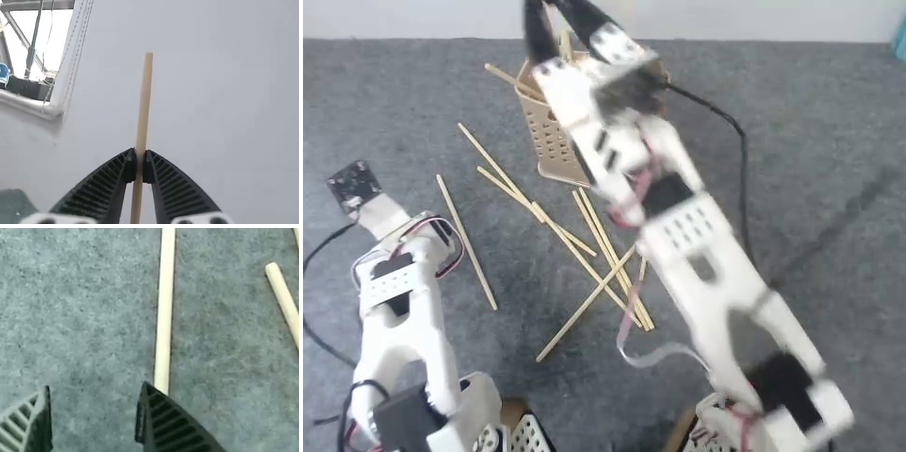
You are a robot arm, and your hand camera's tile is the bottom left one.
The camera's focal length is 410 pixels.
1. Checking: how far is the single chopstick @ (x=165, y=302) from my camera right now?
about 17.9 cm
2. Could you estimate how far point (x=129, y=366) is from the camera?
about 16.9 cm
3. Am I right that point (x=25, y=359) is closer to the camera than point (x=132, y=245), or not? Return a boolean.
true
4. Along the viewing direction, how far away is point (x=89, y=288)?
about 17.2 cm
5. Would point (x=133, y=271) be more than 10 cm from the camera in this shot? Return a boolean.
true
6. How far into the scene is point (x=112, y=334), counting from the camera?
about 17.0 cm
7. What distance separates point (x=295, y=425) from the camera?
about 18.4 cm
